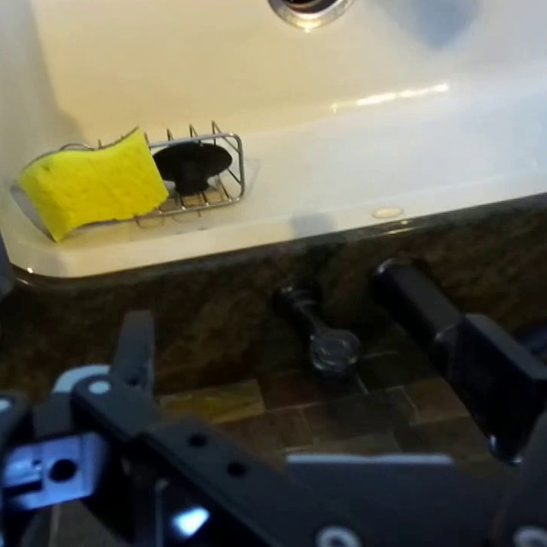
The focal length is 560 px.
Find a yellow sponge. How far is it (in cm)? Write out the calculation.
Pixel: (88, 187)
Edge pixels: (34, 203), (155, 165)
Span in the image = √((155 - 34)² + (203 - 165)²) = 127 px
Real span ≈ 11.3 cm
Distance from the camera = focal length × real span / span in the image = 560 × 11.3 / 127 = 49.8 cm
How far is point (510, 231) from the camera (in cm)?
51.9
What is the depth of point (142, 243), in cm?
51.1
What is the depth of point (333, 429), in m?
0.498
